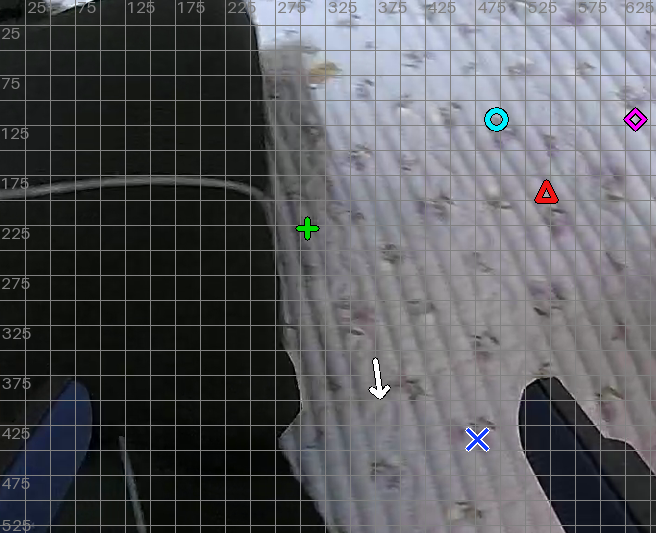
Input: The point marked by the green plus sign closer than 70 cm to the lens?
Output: Yes.
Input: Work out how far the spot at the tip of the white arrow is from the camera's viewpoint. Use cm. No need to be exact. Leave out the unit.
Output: 24
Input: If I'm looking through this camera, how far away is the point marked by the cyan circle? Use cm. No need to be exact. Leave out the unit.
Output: 24
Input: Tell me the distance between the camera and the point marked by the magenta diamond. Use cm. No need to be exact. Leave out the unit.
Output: 20
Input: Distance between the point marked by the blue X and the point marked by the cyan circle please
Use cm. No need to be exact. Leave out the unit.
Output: 14
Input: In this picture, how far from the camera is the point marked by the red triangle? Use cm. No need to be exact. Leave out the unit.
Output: 22
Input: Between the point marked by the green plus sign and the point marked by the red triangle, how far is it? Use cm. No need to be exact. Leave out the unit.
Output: 12
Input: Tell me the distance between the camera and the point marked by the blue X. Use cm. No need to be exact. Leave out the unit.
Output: 22
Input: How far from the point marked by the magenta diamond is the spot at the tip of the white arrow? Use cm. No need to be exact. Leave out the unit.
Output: 16
